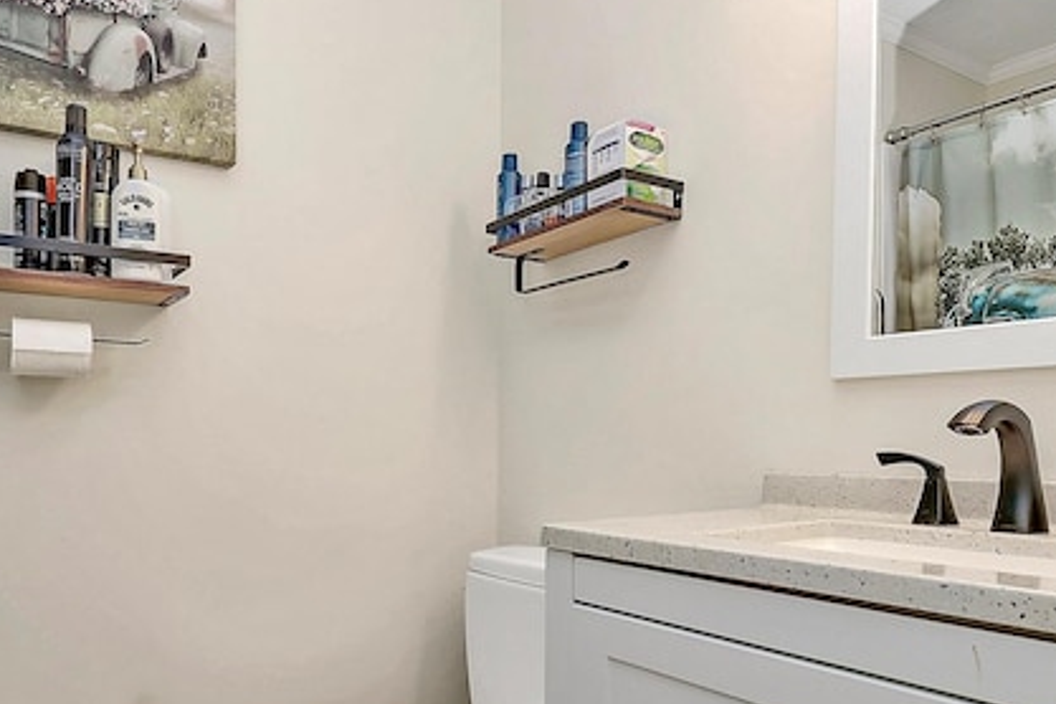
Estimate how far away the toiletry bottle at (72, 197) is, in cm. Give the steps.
Edge pixels: (74, 102), (68, 270)
Real span ≈ 29.6 cm
Apparent span = sqrt((74 - 68)^2 + (270 - 102)^2) = 168 px
Focal length ≈ 820 px
Distance from the camera = focal length * real span / apparent span = 820 * 29.6 / 168 = 144.5 cm
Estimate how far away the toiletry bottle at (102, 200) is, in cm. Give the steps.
Edge pixels: (104, 142), (102, 275)
Real span ≈ 23.9 cm
Apparent span = sqrt((104 - 102)^2 + (275 - 142)^2) = 133 px
Distance from the camera = focal length * real span / apparent span = 820 * 23.9 / 133 = 147.4 cm
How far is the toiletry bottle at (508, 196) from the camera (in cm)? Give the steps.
Edge pixels: (508, 152), (508, 239)
Real span ≈ 18.9 cm
Apparent span = 239 - 152 = 87 px
Distance from the camera = focal length * real span / apparent span = 820 * 18.9 / 87 = 178.1 cm
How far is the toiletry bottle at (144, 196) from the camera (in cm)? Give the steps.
Edge pixels: (142, 131), (141, 280)
Real span ≈ 26.9 cm
Apparent span = sqrt((142 - 141)^2 + (280 - 131)^2) = 149 px
Distance from the camera = focal length * real span / apparent span = 820 * 26.9 / 149 = 148.0 cm
